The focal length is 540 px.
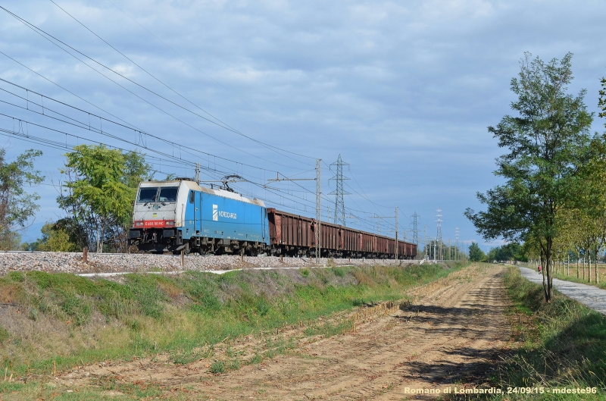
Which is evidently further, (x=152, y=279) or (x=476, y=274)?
(x=476, y=274)

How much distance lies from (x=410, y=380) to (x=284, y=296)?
503 inches

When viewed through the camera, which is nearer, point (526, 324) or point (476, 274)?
point (526, 324)

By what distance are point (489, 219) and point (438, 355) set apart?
34.7 ft

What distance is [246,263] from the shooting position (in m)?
29.5

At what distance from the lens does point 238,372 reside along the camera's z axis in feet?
39.5

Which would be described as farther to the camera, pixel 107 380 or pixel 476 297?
pixel 476 297

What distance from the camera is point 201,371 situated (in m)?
11.9

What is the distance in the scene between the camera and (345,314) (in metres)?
24.0

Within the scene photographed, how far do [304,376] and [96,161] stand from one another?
40.4 m

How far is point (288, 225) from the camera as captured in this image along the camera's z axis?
45375mm

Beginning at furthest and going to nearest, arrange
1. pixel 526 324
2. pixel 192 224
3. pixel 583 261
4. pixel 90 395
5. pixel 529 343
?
pixel 583 261 → pixel 192 224 → pixel 526 324 → pixel 529 343 → pixel 90 395

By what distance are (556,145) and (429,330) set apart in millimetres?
9361

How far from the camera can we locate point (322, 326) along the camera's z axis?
19641 mm

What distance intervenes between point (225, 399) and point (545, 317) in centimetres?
1500

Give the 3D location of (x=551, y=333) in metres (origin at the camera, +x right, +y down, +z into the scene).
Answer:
(7.22, 3.88, 15.73)

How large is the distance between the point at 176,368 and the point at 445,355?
24.6 ft

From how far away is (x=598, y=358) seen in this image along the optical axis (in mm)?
10289

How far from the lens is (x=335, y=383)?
448 inches

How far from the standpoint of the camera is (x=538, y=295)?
93.9 ft

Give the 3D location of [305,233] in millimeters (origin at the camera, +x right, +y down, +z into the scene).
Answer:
(244, 3000, 49781)

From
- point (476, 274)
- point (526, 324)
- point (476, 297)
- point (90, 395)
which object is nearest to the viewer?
point (90, 395)

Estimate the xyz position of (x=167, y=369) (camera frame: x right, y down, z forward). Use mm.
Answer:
(-2980, 3724, 11914)
